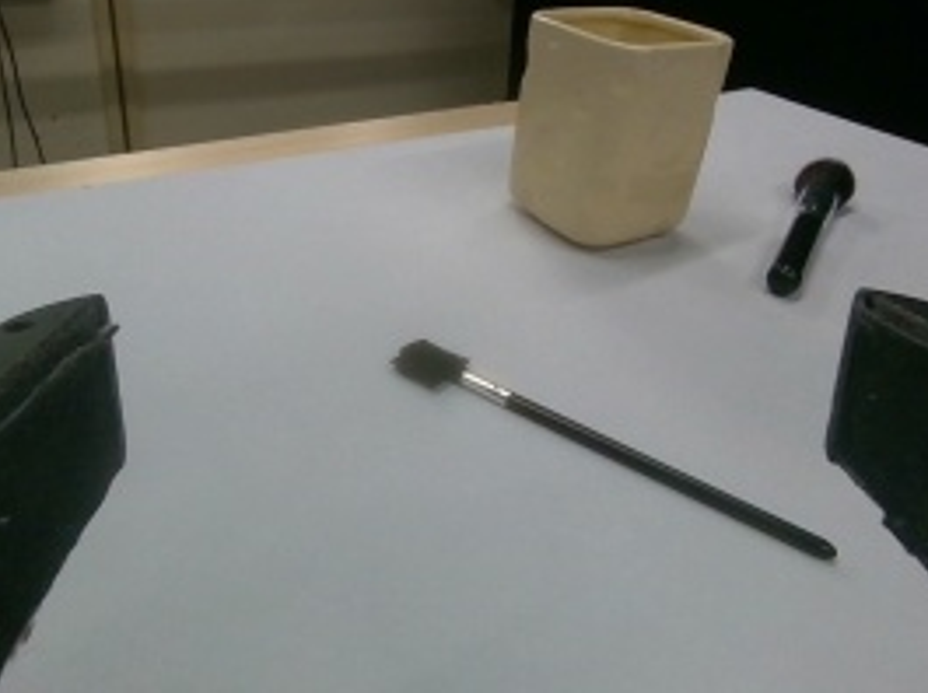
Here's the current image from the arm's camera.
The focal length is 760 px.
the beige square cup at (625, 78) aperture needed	9.4cm
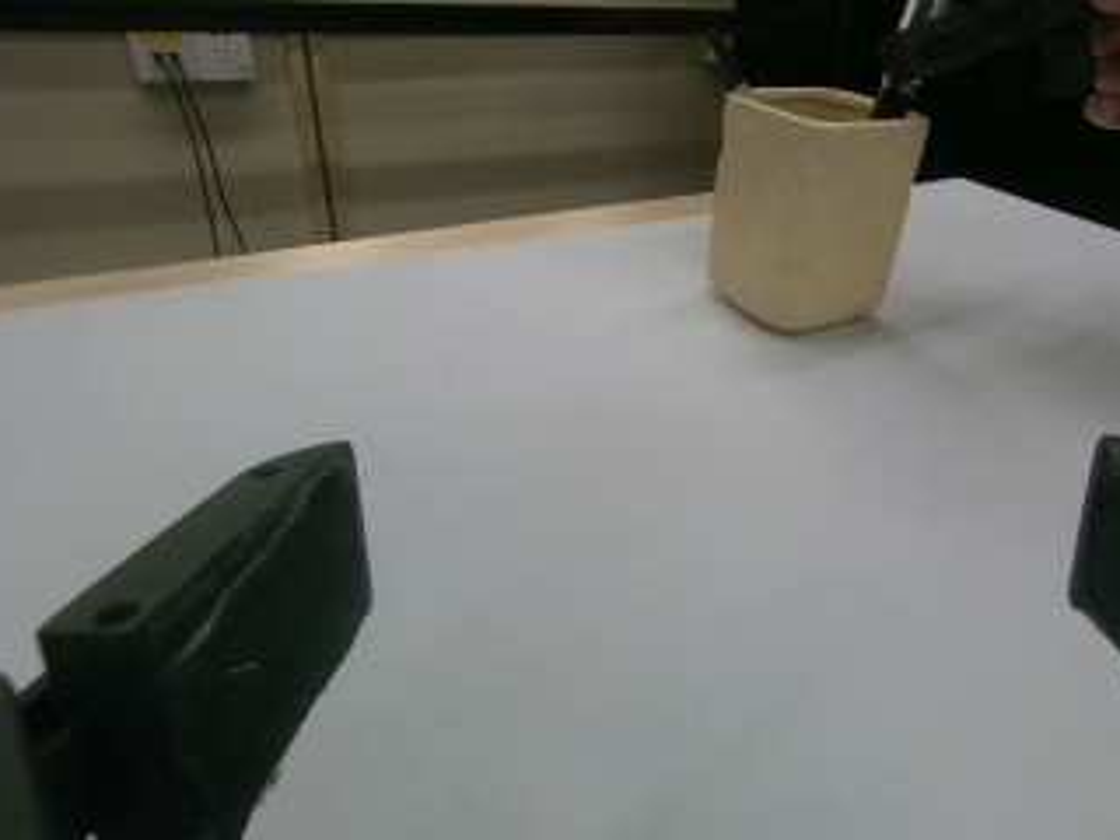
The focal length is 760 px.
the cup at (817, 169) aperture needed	9.6cm
